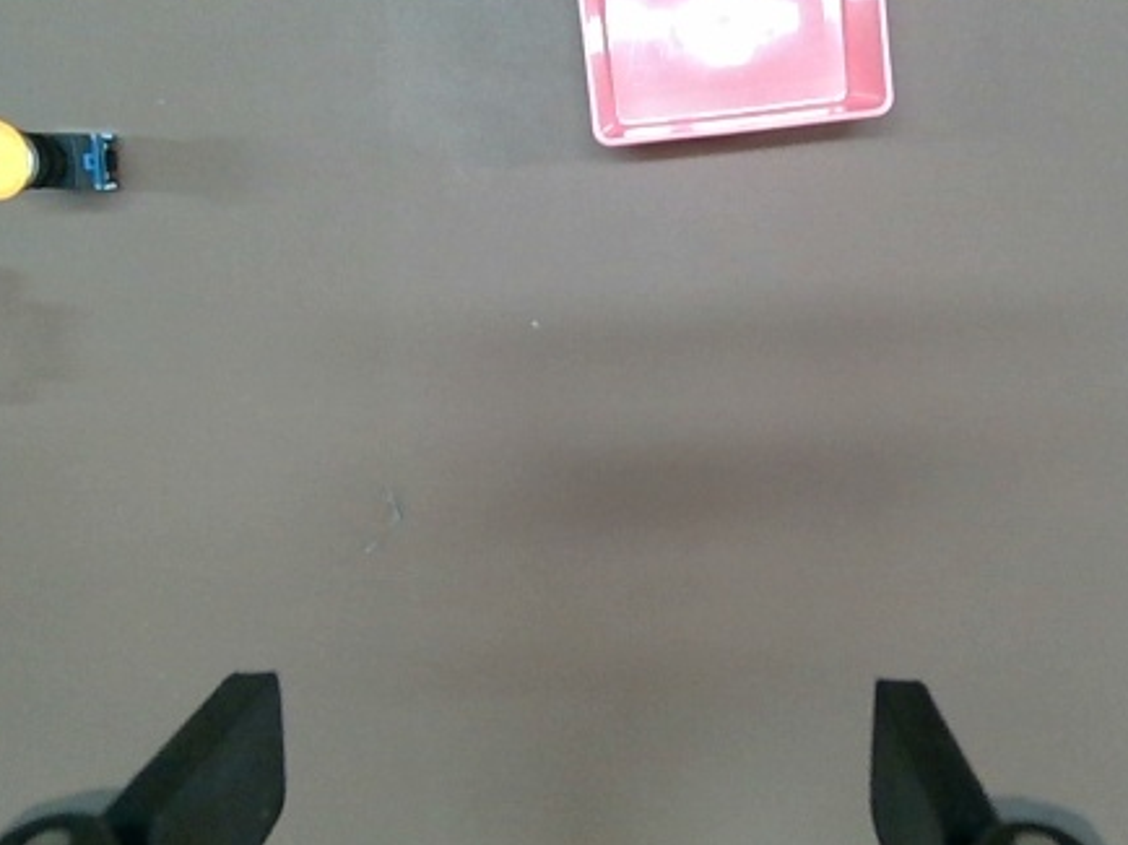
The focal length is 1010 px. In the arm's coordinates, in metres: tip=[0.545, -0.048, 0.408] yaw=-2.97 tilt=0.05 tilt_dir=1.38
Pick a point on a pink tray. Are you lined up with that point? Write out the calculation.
Pink tray: pixel (731, 9)
Where the gripper would land: (639, 327)
Offset right in the picture ≈ 0.050 m
Offset up in the picture ≈ 0.173 m
Picture right, in the arm's axes = (cos(yaw), sin(yaw)) = (cos(-2.97), sin(-2.97)) = (-0.985, -0.171)
Picture up, in the arm's axes = (-sin(yaw), cos(yaw)) = (0.171, -0.985)
Move = offset right * picture right + offset up * picture up = 0.050 * (-0.985, -0.171) + 0.173 * (0.171, -0.985) = (-0.020, -0.179) m
New position = tip + move = (0.545, -0.048) + (-0.020, -0.179) = (0.525, -0.227) m
Length of the move = sqrt((-0.020)^2 + (-0.179)^2) = 0.180 m
Lined up (within 0.02 m)? 0.180 >= 0.02, so no
